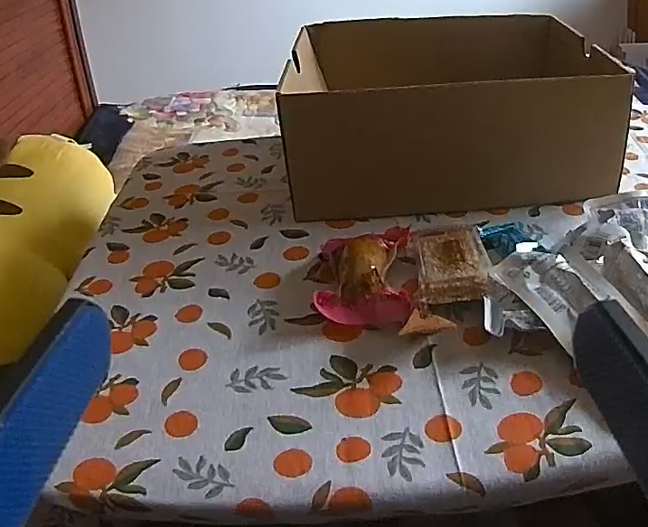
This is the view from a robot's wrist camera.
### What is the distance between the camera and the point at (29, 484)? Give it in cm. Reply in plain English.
The camera is 8.1 cm from the point at (29, 484).

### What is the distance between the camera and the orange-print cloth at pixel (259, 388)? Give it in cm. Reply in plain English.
The camera is 34.9 cm from the orange-print cloth at pixel (259, 388).

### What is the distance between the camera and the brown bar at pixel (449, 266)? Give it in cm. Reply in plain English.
The camera is 38.8 cm from the brown bar at pixel (449, 266).

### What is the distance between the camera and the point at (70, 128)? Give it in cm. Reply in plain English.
The camera is 118.5 cm from the point at (70, 128).

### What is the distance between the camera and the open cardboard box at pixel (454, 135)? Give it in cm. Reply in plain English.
The camera is 43.5 cm from the open cardboard box at pixel (454, 135).

